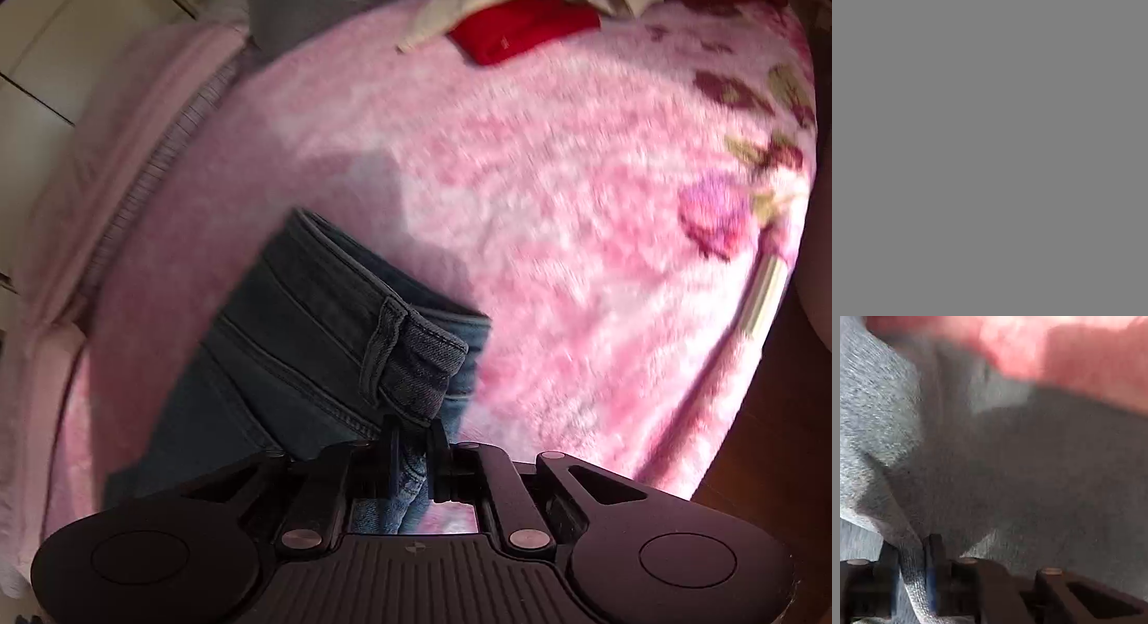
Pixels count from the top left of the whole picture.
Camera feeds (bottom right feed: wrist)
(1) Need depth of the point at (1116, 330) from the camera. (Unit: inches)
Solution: 14.3 in
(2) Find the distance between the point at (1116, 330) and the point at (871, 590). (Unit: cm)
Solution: 35.6 cm
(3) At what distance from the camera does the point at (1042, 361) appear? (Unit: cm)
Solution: 30.4 cm
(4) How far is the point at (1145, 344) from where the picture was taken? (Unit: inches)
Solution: 14.5 in
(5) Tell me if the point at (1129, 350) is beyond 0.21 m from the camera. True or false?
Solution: true
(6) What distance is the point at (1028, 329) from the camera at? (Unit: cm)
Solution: 32.1 cm
